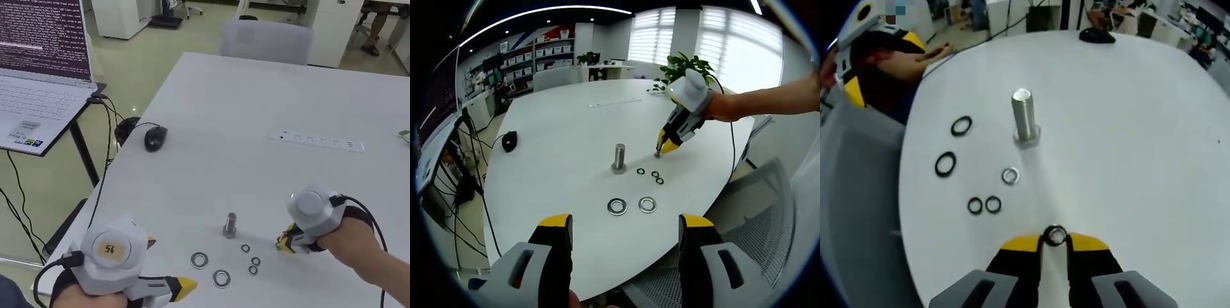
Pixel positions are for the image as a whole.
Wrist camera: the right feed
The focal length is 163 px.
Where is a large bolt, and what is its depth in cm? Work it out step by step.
Location: (1021, 115)
Edge pixels: (1014, 116), (1034, 114)
Span in pixels = √((1034 - 1014)² + (116 - 114)²) = 20 px
Real span ≈ 1.9 cm
Depth = focal length × real span / span in pixels = 163 × 1.9 / 20 = 15.5 cm
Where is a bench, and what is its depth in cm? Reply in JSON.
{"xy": [1142, 130], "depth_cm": 20.0}
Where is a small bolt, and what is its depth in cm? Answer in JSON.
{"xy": [1054, 234], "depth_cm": 12.7}
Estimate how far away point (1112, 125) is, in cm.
20.1
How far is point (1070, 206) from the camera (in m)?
0.155
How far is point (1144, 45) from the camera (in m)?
0.379
